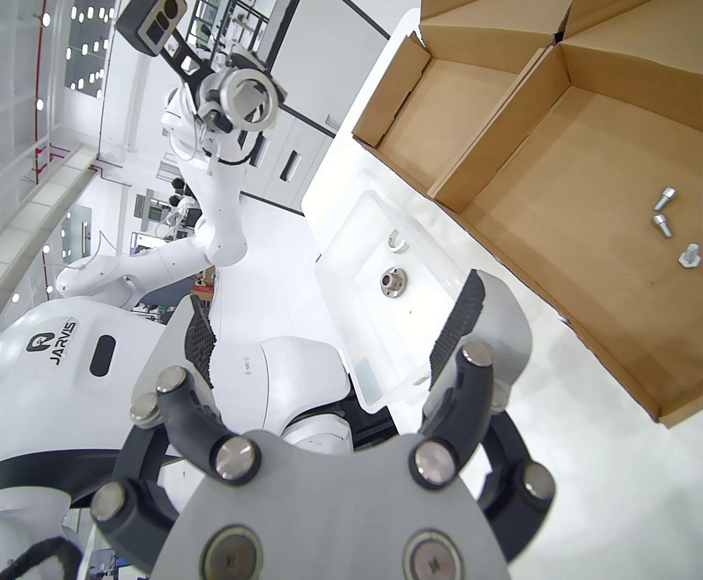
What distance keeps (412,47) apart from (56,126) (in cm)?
748.7

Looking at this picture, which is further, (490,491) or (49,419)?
(49,419)

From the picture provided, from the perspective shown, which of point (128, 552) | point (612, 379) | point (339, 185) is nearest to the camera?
point (128, 552)

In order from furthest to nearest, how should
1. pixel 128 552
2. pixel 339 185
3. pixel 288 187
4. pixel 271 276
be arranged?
pixel 271 276, pixel 288 187, pixel 339 185, pixel 128 552

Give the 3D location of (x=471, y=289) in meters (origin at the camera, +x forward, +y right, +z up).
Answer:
(0.092, 0.048, -0.003)

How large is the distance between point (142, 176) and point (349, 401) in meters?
6.986

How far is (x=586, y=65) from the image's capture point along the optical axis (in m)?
0.244

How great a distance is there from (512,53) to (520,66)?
0.068 feet

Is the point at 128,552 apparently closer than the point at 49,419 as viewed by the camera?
Yes

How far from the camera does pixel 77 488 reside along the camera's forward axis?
0.314 metres

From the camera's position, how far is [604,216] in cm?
24.7

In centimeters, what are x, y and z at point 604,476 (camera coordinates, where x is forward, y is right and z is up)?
(20.9, 24.9, -18.0)

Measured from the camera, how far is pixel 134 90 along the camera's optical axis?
4551mm

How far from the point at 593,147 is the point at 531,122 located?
0.273 feet

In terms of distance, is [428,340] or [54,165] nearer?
[428,340]

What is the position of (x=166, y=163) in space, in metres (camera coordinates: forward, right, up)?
(5.488, -3.574, 2.472)

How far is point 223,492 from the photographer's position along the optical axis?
5.1 cm

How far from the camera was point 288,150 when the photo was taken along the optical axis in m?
0.976

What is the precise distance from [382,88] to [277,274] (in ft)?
9.174

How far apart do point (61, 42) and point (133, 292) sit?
647.7 cm

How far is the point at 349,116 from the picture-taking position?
2.450ft

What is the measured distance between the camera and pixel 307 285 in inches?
97.35

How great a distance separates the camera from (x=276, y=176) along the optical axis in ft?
3.361
